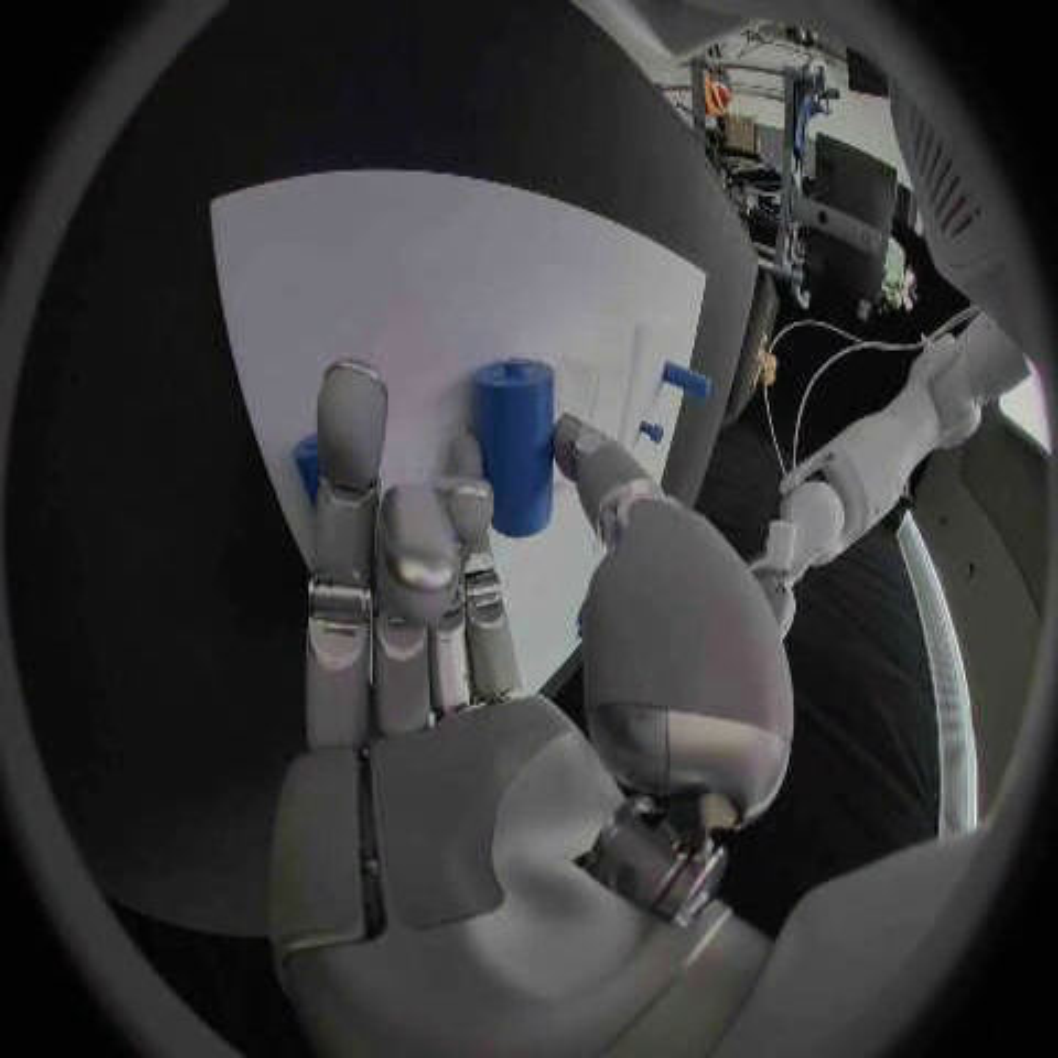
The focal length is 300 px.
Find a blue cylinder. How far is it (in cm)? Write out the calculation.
Location: (516, 441)
Edge pixels: (479, 448), (552, 448)
Apparent size = 552 - 479 = 73 px
True size: about 3.0 cm
Depth = focal length * true size / apparent size = 300 * 3.0 / 73 = 12.3 cm
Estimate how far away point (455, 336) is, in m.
0.105
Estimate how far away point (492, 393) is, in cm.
10.5
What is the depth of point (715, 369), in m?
0.393
